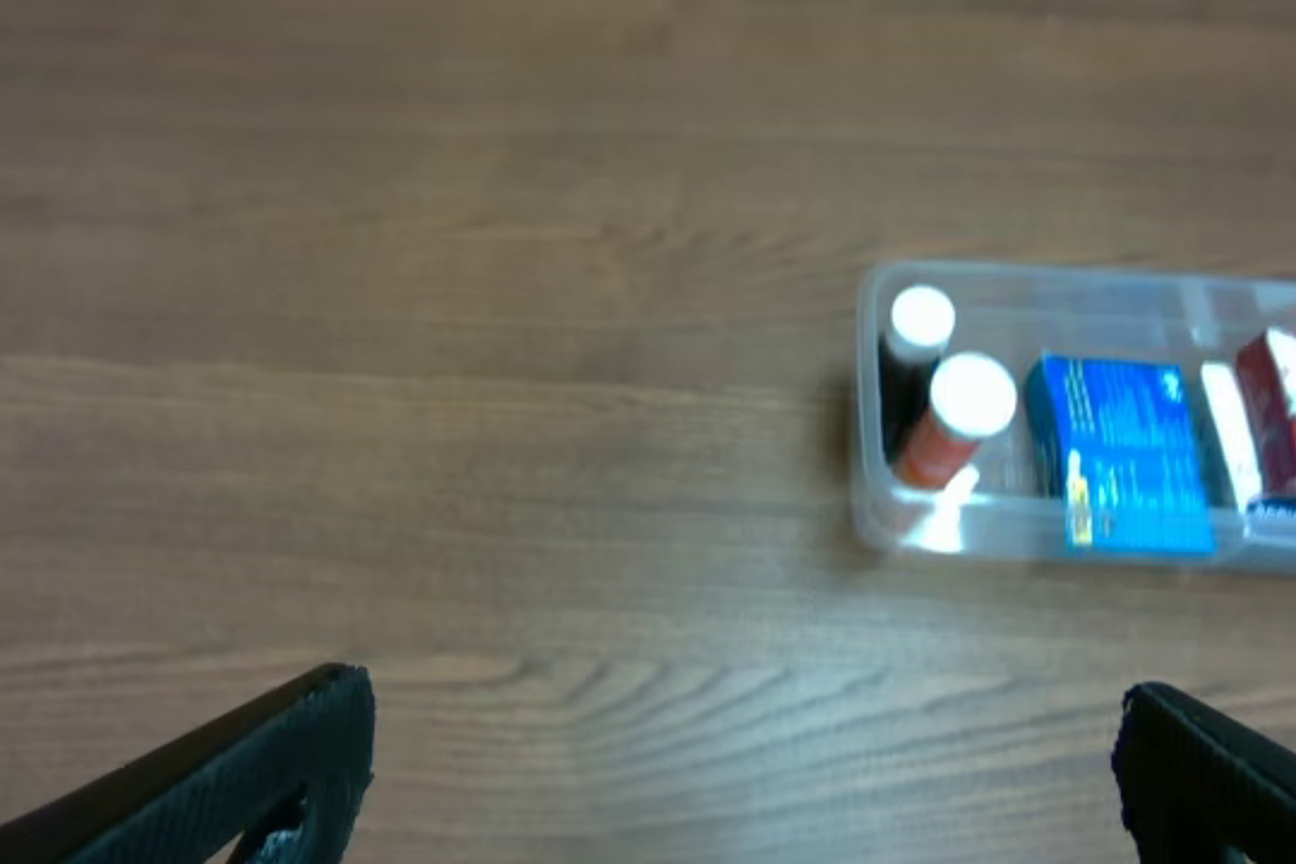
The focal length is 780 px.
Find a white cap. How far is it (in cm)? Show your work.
Location: (922, 315)
Edge pixels: (920, 286), (920, 358)
Apparent size = 358 - 286 = 72 px
Real size ≈ 3.4 cm
Distance = focal length × real size / apparent size = 780 × 3.4 / 72 = 36.8 cm
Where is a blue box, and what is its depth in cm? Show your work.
Location: (1110, 416)
Edge pixels: (1040, 470), (1196, 443)
Apparent size = √((1196 - 1040)² + (470 - 443)²) = 158 px
Real size ≈ 8.4 cm
Distance = focal length × real size / apparent size = 780 × 8.4 / 158 = 41.5 cm
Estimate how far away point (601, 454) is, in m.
0.44
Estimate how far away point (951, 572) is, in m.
0.42
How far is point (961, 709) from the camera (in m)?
0.39
